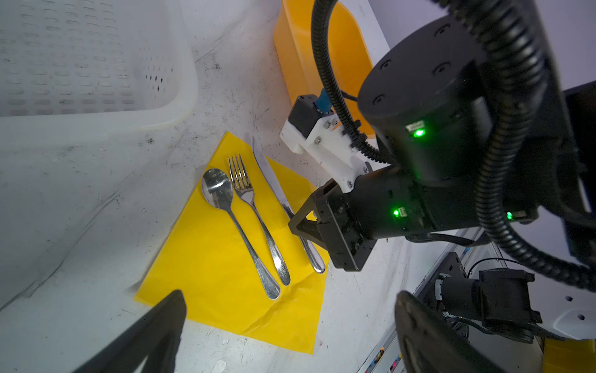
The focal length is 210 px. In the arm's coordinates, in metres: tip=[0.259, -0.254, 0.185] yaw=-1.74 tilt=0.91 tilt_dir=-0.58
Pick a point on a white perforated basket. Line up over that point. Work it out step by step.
White perforated basket: pixel (98, 74)
Going straight down, the gripper lands at: (221, 282)
Error right in the picture ≈ -0.147 m
Error up in the picture ≈ 0.192 m
Picture right, in the arm's axes = (cos(yaw), sin(yaw)) = (cos(-1.74), sin(-1.74)) = (-0.168, -0.986)
Picture up, in the arm's axes = (-sin(yaw), cos(yaw)) = (0.986, -0.168)
Move = error right × picture right + error up × picture up = -0.147 × (-0.168, -0.986) + 0.192 × (0.986, -0.168) = (0.214, 0.113) m
Target = tip + move = (0.259, -0.254) + (0.214, 0.113) = (0.473, -0.141) m
Distance to move = √(0.214² + 0.113²) = 0.242 m
Lined up to begin with (within 0.02 m)? 0.242 ≥ 0.02, so no
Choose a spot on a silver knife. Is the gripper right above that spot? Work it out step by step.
Silver knife: pixel (317, 263)
Going straight down, the gripper lands at: (221, 282)
Error right in the picture ≈ 0.118 m
Error up in the picture ≈ 0.018 m
Picture right, in the arm's axes = (cos(yaw), sin(yaw)) = (cos(-1.74), sin(-1.74)) = (-0.168, -0.986)
Picture up, in the arm's axes = (-sin(yaw), cos(yaw)) = (0.986, -0.168)
Move = error right × picture right + error up × picture up = 0.118 × (-0.168, -0.986) + 0.018 × (0.986, -0.168) = (-0.002, -0.119) m
Target = tip + move = (0.259, -0.254) + (-0.002, -0.119) = (0.257, -0.373) m
Distance to move = √((-0.002)² + (-0.119)²) = 0.119 m
Lined up (within 0.02 m)? 0.119 ≥ 0.02, so no
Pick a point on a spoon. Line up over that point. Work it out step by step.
Spoon: pixel (216, 184)
Going straight down, the gripper lands at: (221, 282)
Error right in the picture ≈ -0.019 m
Error up in the picture ≈ 0.097 m
Picture right, in the arm's axes = (cos(yaw), sin(yaw)) = (cos(-1.74), sin(-1.74)) = (-0.168, -0.986)
Picture up, in the arm's axes = (-sin(yaw), cos(yaw)) = (0.986, -0.168)
Move = error right × picture right + error up × picture up = -0.019 × (-0.168, -0.986) + 0.097 × (0.986, -0.168) = (0.099, 0.002) m
Target = tip + move = (0.259, -0.254) + (0.099, 0.002) = (0.358, -0.252) m
Distance to move = √(0.099² + 0.002²) = 0.099 m
Lined up to begin with (within 0.02 m)? 0.099 ≥ 0.02, so no
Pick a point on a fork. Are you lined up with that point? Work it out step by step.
Fork: pixel (241, 181)
Going straight down, the gripper lands at: (221, 282)
Error right in the picture ≈ 0.012 m
Error up in the picture ≈ 0.110 m
Picture right, in the arm's axes = (cos(yaw), sin(yaw)) = (cos(-1.74), sin(-1.74)) = (-0.168, -0.986)
Picture up, in the arm's axes = (-sin(yaw), cos(yaw)) = (0.986, -0.168)
Move = error right × picture right + error up × picture up = 0.012 × (-0.168, -0.986) + 0.110 × (0.986, -0.168) = (0.106, -0.030) m
Target = tip + move = (0.259, -0.254) + (0.106, -0.030) = (0.365, -0.284) m
Distance to move = √(0.106² + (-0.030)²) = 0.110 m
Lined up (within 0.02 m)? 0.110 ≥ 0.02, so no
